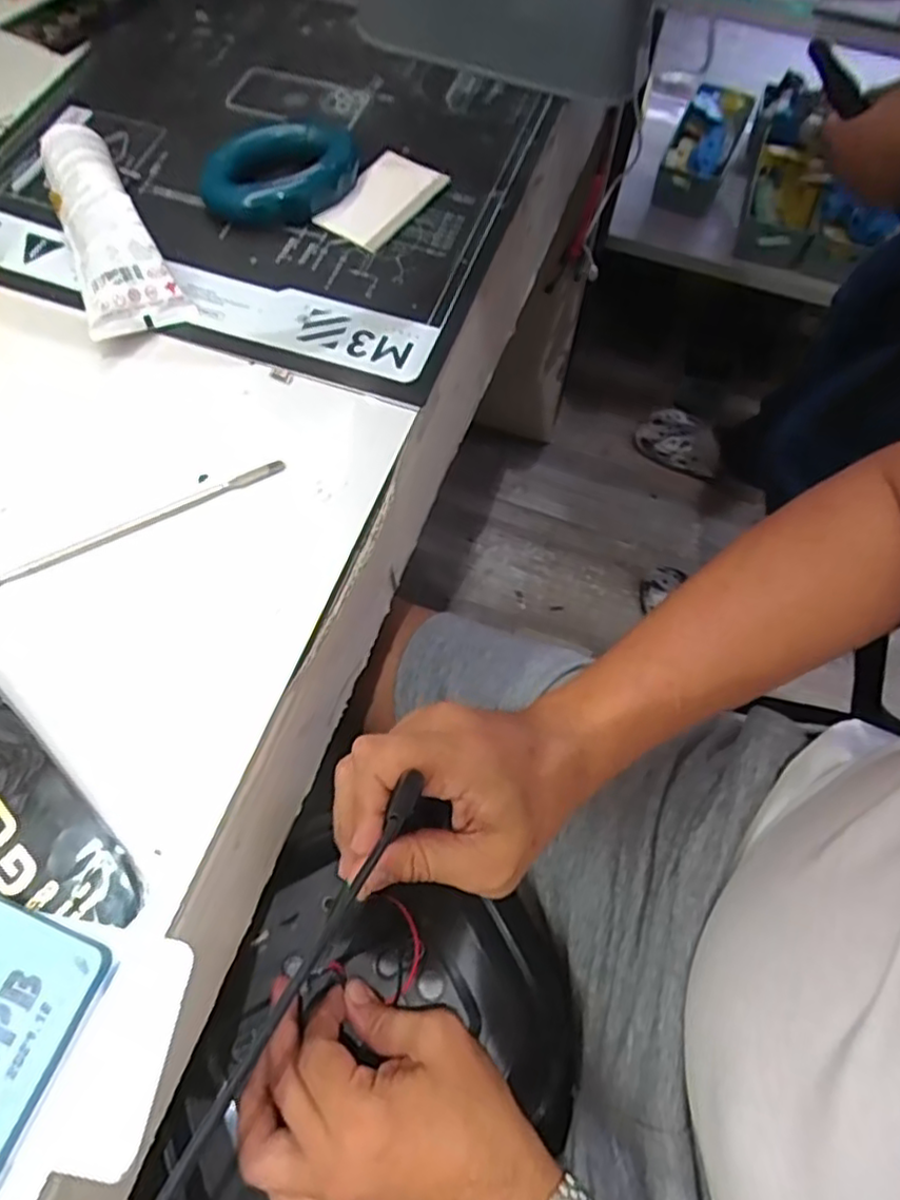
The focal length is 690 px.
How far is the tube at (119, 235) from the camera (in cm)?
39.3
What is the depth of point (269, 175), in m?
0.408
